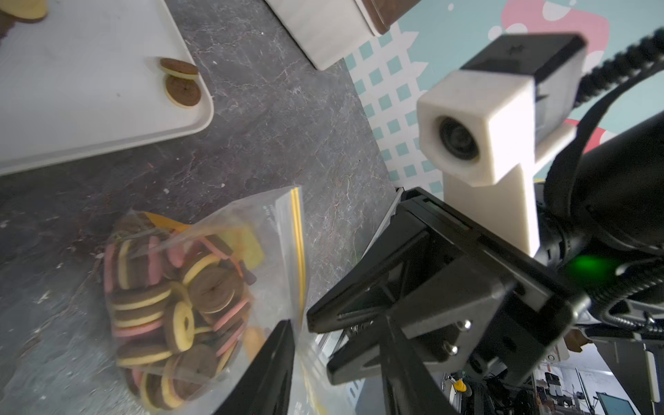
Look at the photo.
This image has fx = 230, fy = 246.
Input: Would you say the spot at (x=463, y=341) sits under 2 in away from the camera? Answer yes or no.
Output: no
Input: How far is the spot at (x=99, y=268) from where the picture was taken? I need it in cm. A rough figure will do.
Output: approx. 17 cm
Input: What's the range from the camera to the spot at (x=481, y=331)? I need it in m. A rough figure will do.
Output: approx. 0.11 m
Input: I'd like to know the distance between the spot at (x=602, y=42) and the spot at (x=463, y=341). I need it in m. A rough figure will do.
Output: approx. 0.55 m
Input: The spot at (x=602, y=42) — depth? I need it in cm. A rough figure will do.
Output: approx. 38 cm
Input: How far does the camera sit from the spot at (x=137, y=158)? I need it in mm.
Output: approx. 199 mm
